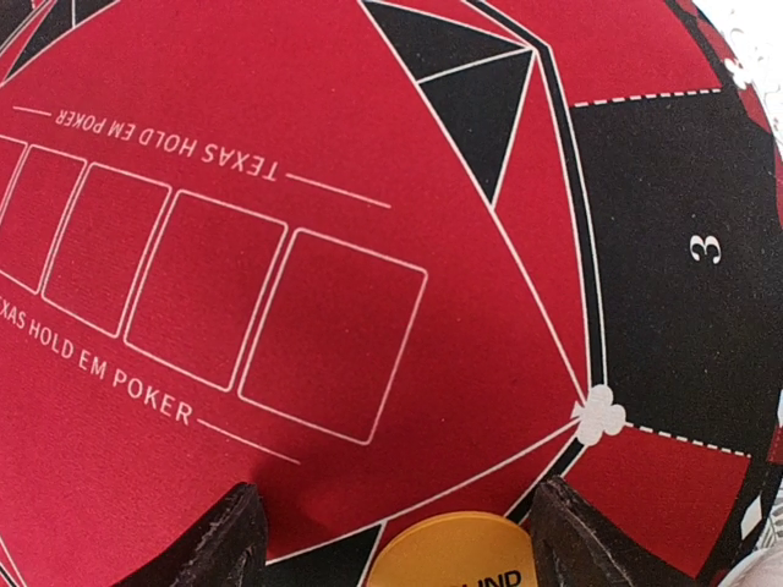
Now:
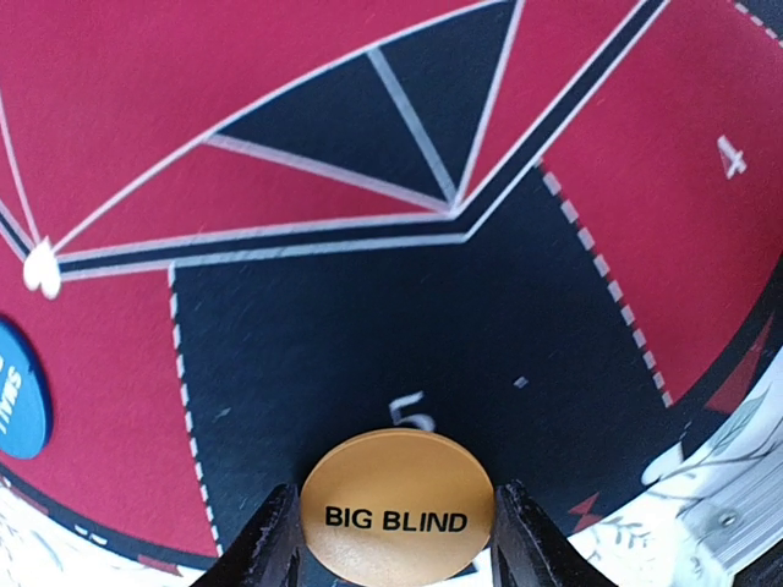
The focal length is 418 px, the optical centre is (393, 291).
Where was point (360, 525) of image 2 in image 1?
out of view
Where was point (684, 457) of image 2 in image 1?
out of view
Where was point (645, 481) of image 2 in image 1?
out of view
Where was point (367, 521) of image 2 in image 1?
out of view
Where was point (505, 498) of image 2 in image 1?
on the gripper
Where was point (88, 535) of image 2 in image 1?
out of view
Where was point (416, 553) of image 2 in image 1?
out of view
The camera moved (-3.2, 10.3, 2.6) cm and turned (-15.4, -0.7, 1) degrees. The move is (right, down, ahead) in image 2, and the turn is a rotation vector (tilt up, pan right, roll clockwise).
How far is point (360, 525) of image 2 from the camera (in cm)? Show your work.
Match in image 1: out of view, so can't triangulate
Depth by eye ≈ 9.0 cm
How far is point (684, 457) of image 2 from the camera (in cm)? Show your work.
Match in image 1: out of view, so can't triangulate
Depth by eye ≈ 10.1 cm
